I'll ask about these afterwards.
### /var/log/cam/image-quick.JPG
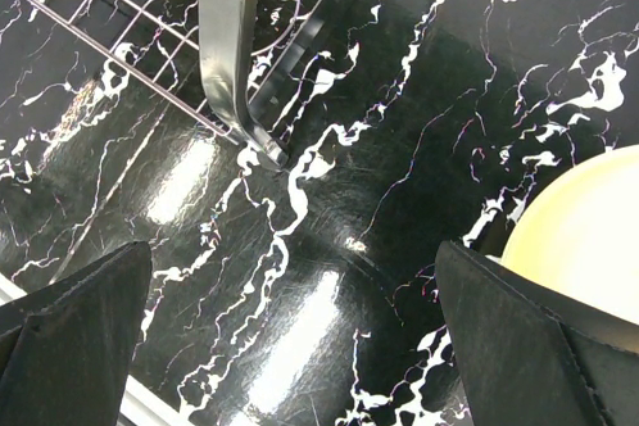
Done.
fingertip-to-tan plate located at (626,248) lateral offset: Right 20.7 centimeters
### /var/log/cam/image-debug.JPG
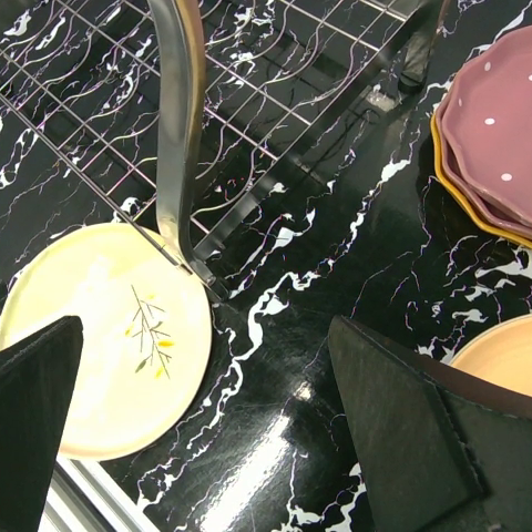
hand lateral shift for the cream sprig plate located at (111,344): Left 8.6 centimeters
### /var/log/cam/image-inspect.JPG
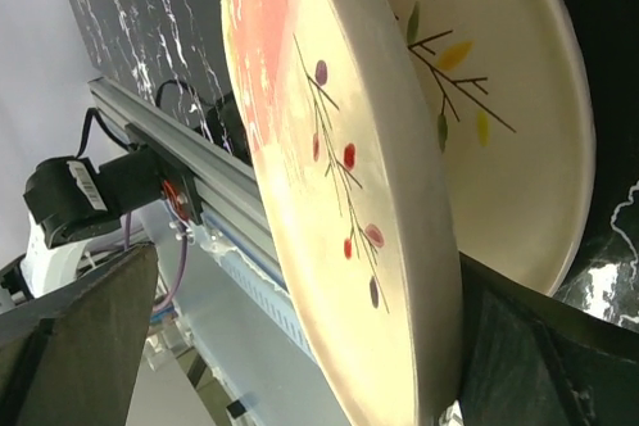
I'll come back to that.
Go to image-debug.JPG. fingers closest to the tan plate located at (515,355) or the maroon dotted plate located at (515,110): The tan plate
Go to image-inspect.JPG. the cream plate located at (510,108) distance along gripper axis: 3.5 centimeters
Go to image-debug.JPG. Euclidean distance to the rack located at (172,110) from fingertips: 9.4 centimeters
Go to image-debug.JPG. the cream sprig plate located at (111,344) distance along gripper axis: 12.0 centimeters
